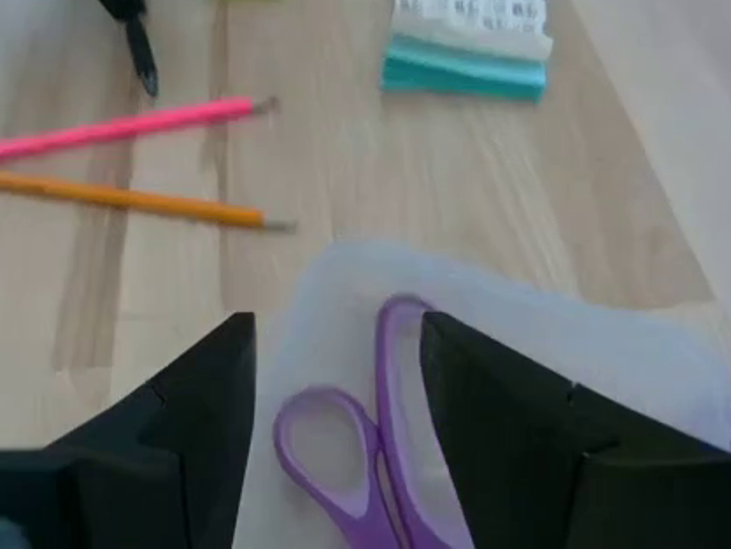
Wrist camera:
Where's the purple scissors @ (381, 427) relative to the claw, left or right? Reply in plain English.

Aligning the TCP with the purple scissors @ (381, 427) requires a shift to the right.

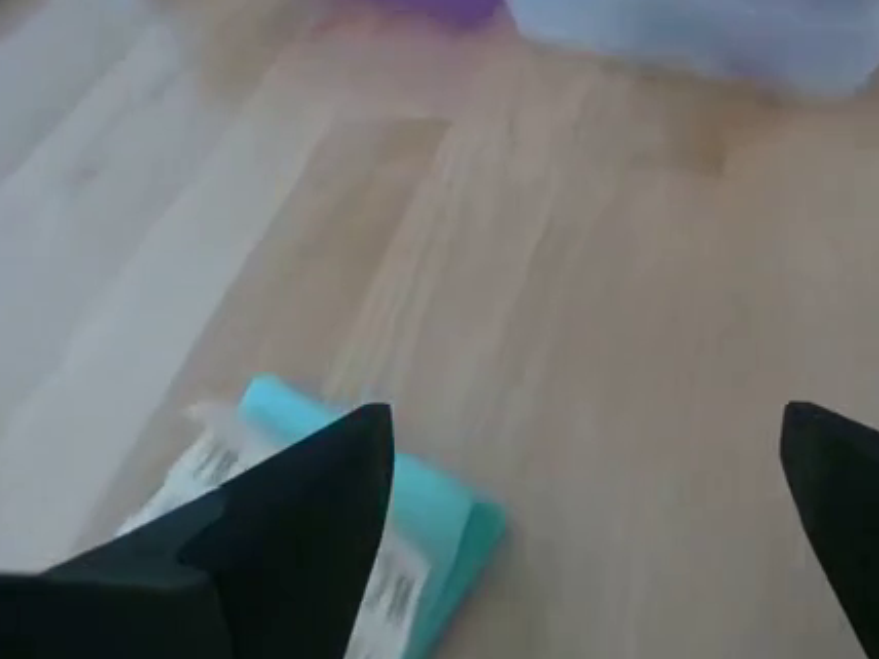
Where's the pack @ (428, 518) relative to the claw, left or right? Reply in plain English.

Aligning the TCP with the pack @ (428, 518) requires a shift to the left.

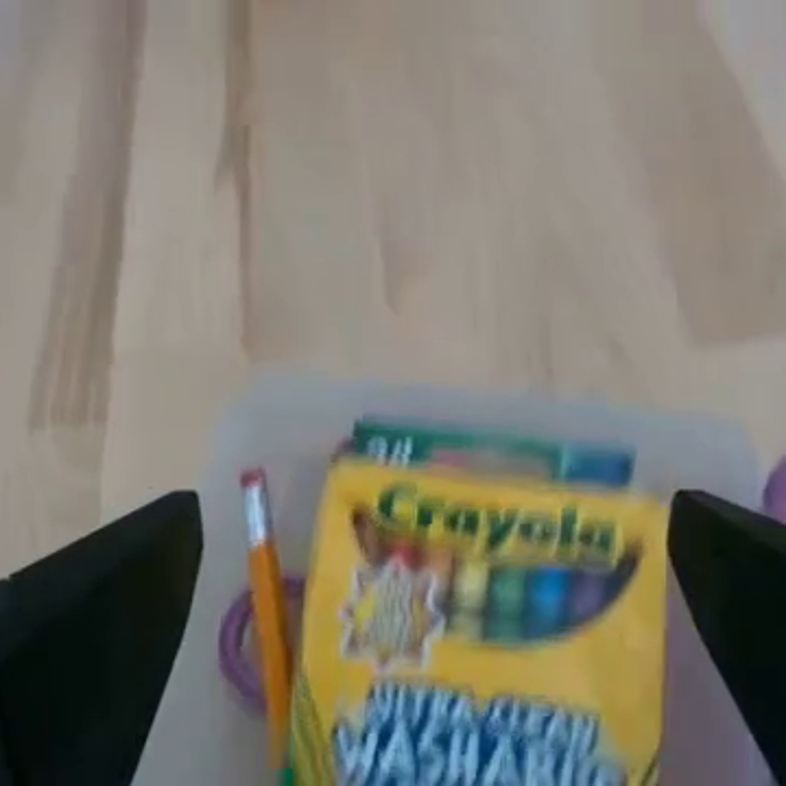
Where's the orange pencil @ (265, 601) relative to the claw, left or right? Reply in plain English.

Aligning the TCP with the orange pencil @ (265, 601) requires a shift to the left.

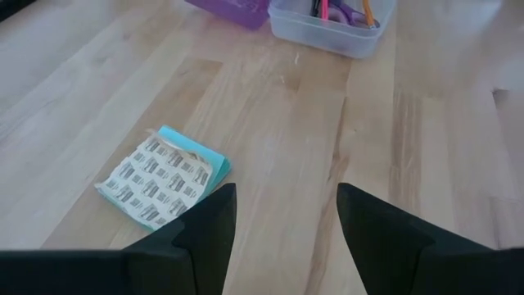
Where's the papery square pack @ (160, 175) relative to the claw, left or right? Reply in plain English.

Aligning the TCP with the papery square pack @ (160, 175) requires a shift to the left.

